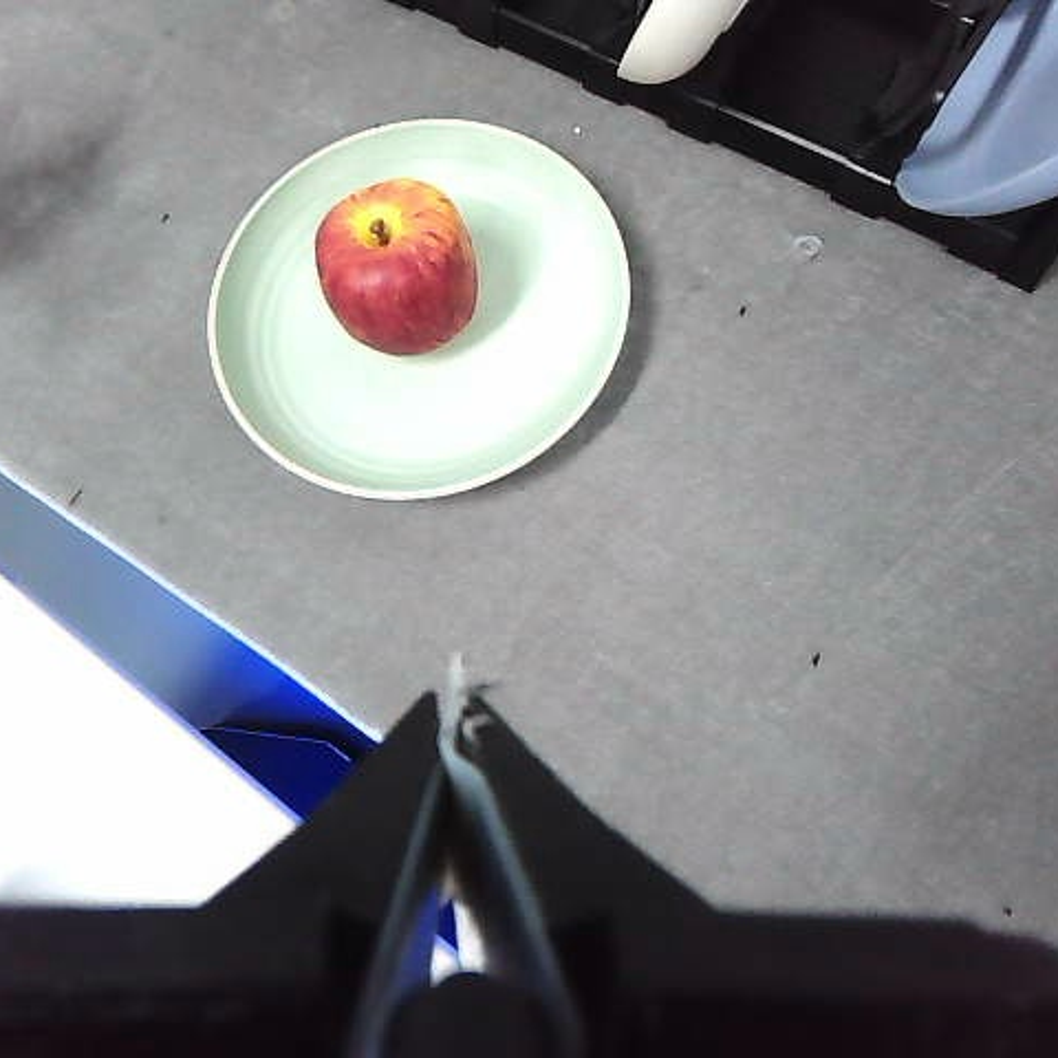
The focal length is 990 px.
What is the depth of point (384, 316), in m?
0.429
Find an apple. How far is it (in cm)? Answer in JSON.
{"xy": [397, 267], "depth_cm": 41.7}
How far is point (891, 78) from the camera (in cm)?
48.3
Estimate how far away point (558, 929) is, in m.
0.073
